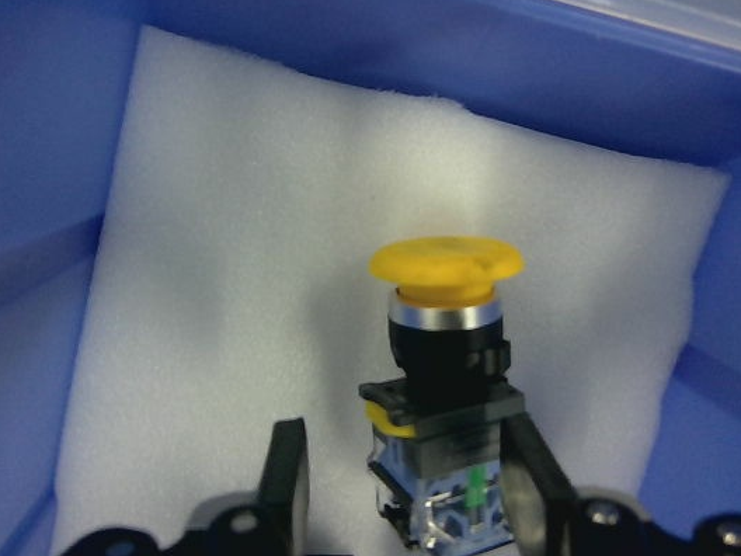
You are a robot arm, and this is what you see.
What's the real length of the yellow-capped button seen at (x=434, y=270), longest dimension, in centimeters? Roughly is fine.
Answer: 4 cm
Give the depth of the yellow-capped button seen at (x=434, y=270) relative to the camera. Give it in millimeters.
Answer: 162 mm
